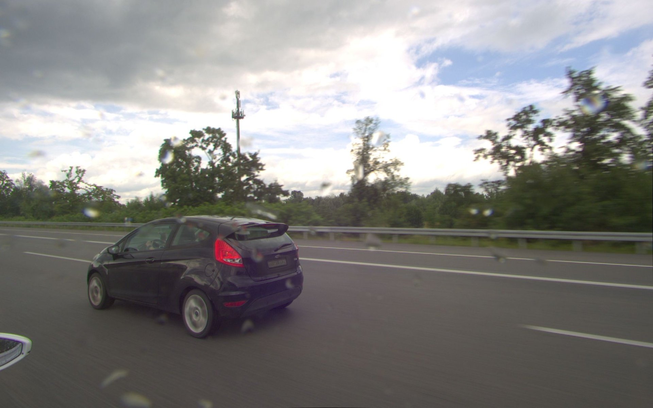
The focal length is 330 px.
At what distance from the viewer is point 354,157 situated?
42.1 metres

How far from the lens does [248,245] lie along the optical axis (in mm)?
4395

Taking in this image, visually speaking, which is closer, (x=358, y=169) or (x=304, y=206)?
(x=304, y=206)

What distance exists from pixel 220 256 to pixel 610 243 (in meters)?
17.1

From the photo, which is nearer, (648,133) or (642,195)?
(642,195)

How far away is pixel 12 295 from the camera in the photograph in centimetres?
624

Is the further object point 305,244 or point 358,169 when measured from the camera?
point 358,169

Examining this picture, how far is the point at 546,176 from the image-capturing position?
1710 cm

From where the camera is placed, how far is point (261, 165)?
3756 cm

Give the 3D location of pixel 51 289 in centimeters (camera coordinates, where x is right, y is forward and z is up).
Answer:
(-556, 675, -154)

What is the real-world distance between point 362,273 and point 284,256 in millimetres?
5279

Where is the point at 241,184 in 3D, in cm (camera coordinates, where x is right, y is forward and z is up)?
(-908, 3555, 261)

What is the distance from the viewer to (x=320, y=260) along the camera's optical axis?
3.48 meters

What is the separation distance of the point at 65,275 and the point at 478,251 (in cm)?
1375

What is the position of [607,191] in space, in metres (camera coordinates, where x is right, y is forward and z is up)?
(15.08, 17.92, 0.95)

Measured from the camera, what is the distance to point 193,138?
40.4 metres

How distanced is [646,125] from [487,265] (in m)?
22.6

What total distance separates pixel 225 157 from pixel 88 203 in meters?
22.4

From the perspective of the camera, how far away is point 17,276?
8229 millimetres

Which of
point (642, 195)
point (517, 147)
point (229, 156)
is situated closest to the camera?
point (642, 195)

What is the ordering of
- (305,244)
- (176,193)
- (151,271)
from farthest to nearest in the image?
(176,193), (151,271), (305,244)

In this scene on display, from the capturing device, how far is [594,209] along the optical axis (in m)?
17.8

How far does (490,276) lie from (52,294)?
931 cm
